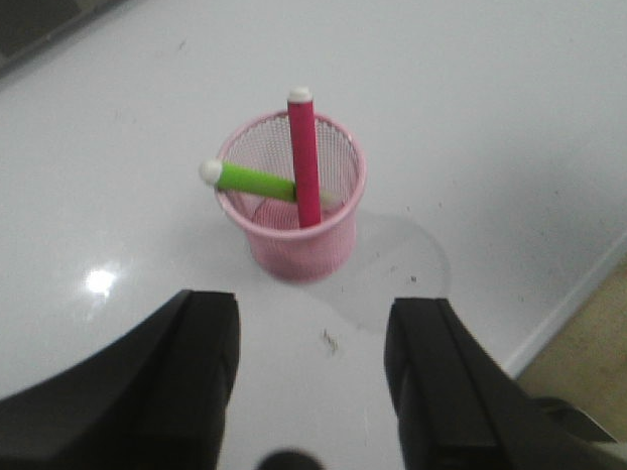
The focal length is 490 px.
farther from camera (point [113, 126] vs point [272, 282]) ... point [113, 126]
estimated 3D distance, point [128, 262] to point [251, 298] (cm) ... 10
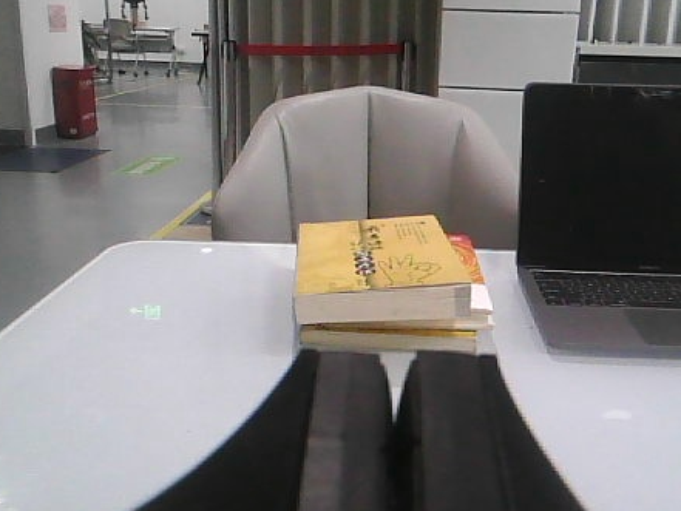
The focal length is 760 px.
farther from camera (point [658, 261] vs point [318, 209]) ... point [318, 209]
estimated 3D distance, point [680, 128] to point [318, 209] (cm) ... 60
